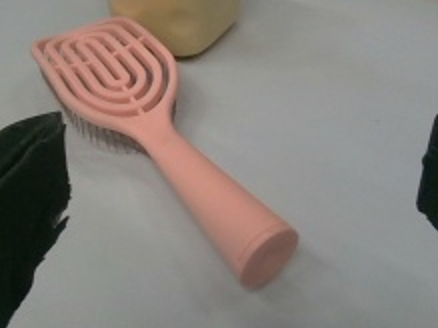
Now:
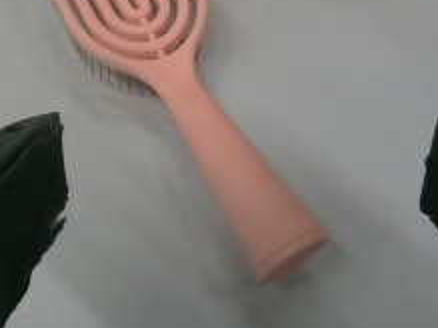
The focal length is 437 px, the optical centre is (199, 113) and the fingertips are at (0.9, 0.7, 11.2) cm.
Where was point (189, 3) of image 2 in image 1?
[162, 71]
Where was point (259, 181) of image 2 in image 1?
[230, 194]
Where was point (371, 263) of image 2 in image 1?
[348, 268]
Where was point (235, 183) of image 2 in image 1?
[207, 196]
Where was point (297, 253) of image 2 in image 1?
[266, 241]
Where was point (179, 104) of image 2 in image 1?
[157, 147]
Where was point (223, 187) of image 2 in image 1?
[199, 203]
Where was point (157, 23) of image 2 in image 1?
[136, 88]
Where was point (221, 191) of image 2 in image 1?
[197, 207]
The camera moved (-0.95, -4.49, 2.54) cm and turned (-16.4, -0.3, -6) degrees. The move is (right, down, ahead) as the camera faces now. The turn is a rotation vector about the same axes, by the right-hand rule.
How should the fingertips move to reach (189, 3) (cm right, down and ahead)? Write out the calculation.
Match in image 1: (162, 71)
Lens distortion: small
Without the rotation = (162, 71) rotated by (16.4, 0.3, 6) degrees = (174, -66)
Parallax in y = -66 - 3 = -69 px
Pixels from centre = -66 - 113 = -179 px
Depth = (focal length * move down - pixels from centre * move ahead) / parallax = (437 * (-4.49) - (-179) * 2.54) / (-69) = (-1962.13 - (-454.66)) / (-69) = -1507.47 / (-69) = 21.8 cm
Right of the camera = (x - centre x) * depth / focal length = (189 - 199) * 21.8 / 437 = -0.5 cm
Down from the camera = (y - centre y) * depth / focal length = (3 - 113) * 21.8 / 437 = -5.5 cm
Offset = (right, down, depth) - fingertips = (-0.5, -5.5, 21.8) - (0.9, 0.7, 11.2) = (-1.4, -6.2, 10.6) cm
Is that point where the fingertips would close? no
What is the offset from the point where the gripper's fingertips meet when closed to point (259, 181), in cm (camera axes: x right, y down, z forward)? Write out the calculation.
Match in image 1: (230, 194)
Lens distortion: small
Without the rotation = (230, 194) rotated by (16.4, 0.3, 6) degrees = (230, 71)
Parallax in y = 71 - 181 = -110 px
Pixels from centre = 71 - 113 = -42 px
Depth = (focal length * move down - pixels from centre * move ahead) / parallax = (437 * (-4.49) - (-42) * 2.54) / (-110) = (-1962.13 - (-106.68)) / (-110) = -1855.45 / (-110) = 16.9 cm
Right of the camera = (x - centre x) * depth / focal length = (259 - 199) * 16.9 / 437 = 2.3 cm
Down from the camera = (y - centre y) * depth / focal length = (181 - 113) * 16.9 / 437 = 2.6 cm
Offset = (right, down, depth) - fingertips = (2.3, 2.6, 16.9) - (0.9, 0.7, 11.2) = (1.4, 1.9, 5.7) cm
Is that point where the fingertips would close? no
